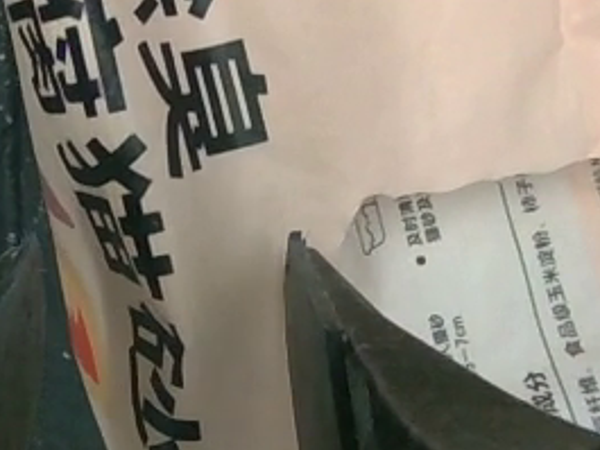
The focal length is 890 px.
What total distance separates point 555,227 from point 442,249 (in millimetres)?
24

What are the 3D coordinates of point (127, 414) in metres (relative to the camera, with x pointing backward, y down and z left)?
(-0.162, 0.034, 0.032)

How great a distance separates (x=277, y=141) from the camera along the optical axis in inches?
6.08

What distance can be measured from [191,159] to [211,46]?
2.0cm

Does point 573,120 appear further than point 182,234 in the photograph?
Yes

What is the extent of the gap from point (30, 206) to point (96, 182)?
0.154 meters

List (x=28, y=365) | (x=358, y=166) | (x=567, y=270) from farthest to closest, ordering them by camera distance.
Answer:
(x=567, y=270) > (x=358, y=166) > (x=28, y=365)

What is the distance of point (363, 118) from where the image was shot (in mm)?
160

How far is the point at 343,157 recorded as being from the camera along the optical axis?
0.523 feet

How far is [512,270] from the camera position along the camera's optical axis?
0.596 feet

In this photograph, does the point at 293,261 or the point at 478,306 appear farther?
the point at 478,306

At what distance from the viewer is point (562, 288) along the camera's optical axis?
18.5cm

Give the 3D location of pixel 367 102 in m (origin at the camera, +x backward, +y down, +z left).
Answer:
(-0.160, -0.022, -0.012)

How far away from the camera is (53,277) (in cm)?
30.0

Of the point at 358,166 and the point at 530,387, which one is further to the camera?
the point at 530,387

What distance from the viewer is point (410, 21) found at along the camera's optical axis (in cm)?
16.0

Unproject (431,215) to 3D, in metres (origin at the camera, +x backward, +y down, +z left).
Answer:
(-0.173, -0.002, -0.024)

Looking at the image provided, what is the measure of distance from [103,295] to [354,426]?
7.8cm

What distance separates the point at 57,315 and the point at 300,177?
17.2 centimetres

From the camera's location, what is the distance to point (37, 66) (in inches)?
5.72

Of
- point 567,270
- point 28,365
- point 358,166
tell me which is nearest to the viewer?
point 28,365

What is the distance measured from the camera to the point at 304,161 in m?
0.157

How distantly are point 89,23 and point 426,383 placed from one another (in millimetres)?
85
